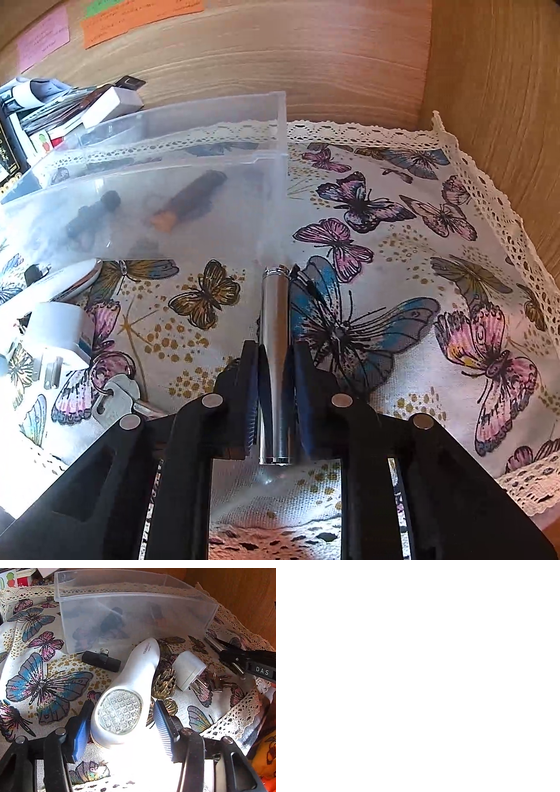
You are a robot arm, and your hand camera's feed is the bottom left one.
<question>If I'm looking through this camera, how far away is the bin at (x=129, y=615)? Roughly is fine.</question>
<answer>15 cm</answer>
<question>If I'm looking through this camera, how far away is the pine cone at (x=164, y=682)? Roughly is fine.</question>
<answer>14 cm</answer>
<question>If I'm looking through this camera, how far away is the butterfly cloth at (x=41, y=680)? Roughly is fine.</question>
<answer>13 cm</answer>
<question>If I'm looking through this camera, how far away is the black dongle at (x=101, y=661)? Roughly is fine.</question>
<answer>15 cm</answer>
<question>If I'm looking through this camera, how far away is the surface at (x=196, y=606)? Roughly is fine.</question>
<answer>19 cm</answer>
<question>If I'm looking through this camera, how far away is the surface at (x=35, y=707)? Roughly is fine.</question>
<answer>11 cm</answer>
